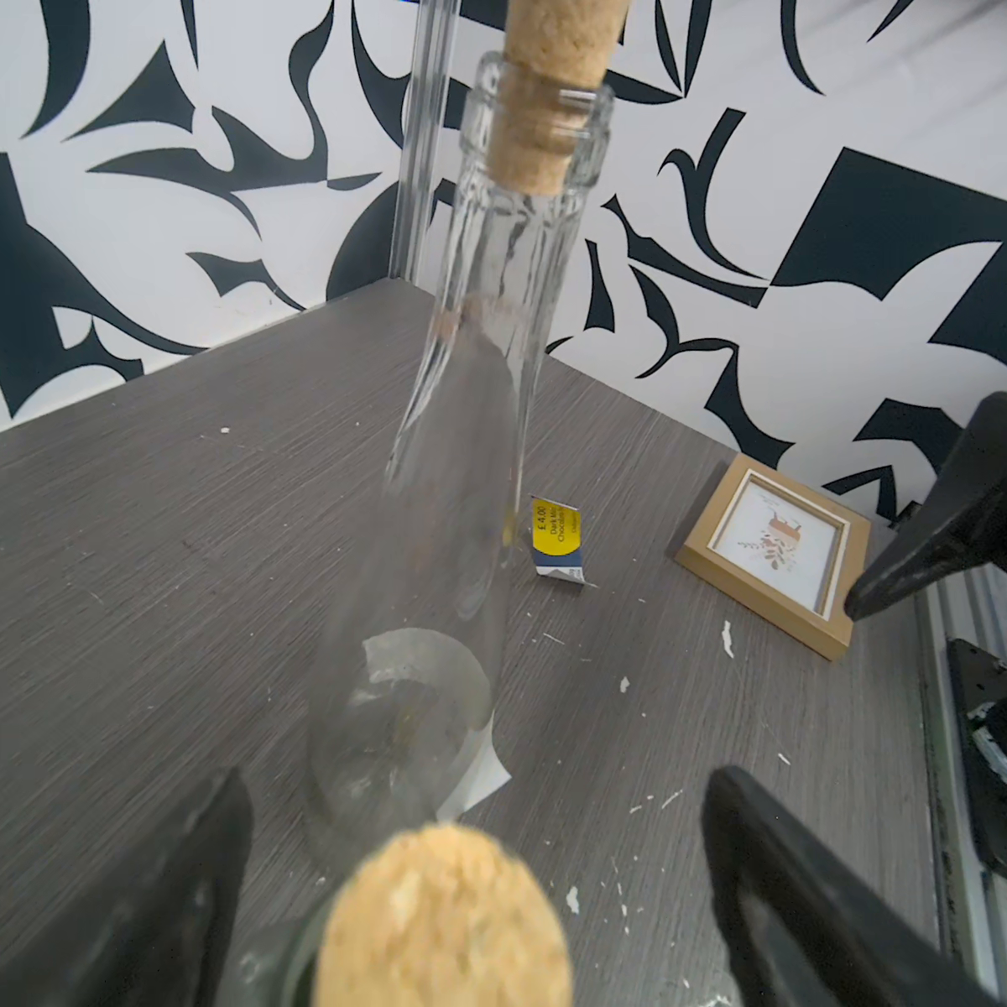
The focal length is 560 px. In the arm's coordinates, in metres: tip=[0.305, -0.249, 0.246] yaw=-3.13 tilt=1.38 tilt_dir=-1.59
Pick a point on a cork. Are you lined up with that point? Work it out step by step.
Cork: pixel (443, 915)
Spot straight below the gripper: below the picture
Error right in the picture ≈ -0.009 m
Error up in the picture ≈ -0.027 m, after correcting for the viewing angle (in raw pixels, the point is above the landing spot)
Picture right, in the arm's axes = (cos(yaw), sin(yaw)) = (cos(-3.13), sin(-3.13)) = (-1.000, -0.012)
Picture up, in the arm's axes = (-sin(yaw), cos(yaw)) = (0.012, -1.000)
Move = error right × picture right + error up × picture up = -0.009 × (-1.000, -0.012) + (-0.027) × (0.012, -1.000) = (0.009, 0.027) m
Target = tip + move = (0.305, -0.249) + (0.009, 0.027) = (0.314, -0.222) m
Length of the move = √(0.009² + 0.027²) = 0.028 m
Lined up (within 0.02 m)? 0.028 ≥ 0.02, so no
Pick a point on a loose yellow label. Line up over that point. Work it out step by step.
Loose yellow label: pixel (556, 537)
Spot straight below the gripper: below the picture
Error right in the picture ≈ 0.117 m
Error up in the picture ≈ 0.307 m
Picture right, in the arm's axes = (cos(yaw), sin(yaw)) = (cos(-3.13), sin(-3.13)) = (-1.000, -0.012)
Picture up, in the arm's axes = (-sin(yaw), cos(yaw)) = (0.012, -1.000)
Move = error right × picture right + error up × picture up = 0.117 × (-1.000, -0.012) + 0.307 × (0.012, -1.000) = (-0.113, -0.308) m
Target = tip + move = (0.305, -0.249) + (-0.113, -0.308) = (0.192, -0.557) m
Length of the move = √((-0.113)² + (-0.308)²) = 0.328 m
Lined up before the move (within 0.02 m)? 0.328 ≥ 0.02, so no
